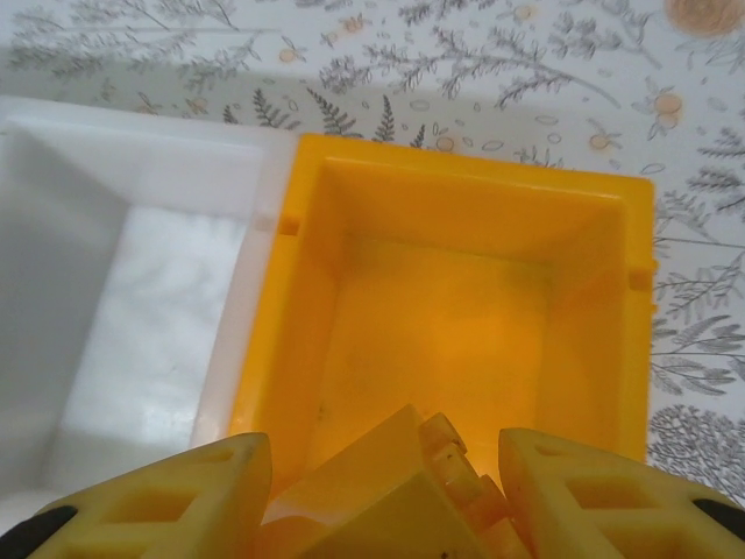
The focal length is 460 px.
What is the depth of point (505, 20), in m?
0.255
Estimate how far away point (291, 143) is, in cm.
15.6
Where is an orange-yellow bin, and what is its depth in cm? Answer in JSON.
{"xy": [474, 290], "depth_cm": 21.7}
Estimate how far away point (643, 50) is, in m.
0.245
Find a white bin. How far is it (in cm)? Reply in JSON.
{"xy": [128, 210], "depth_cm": 23.4}
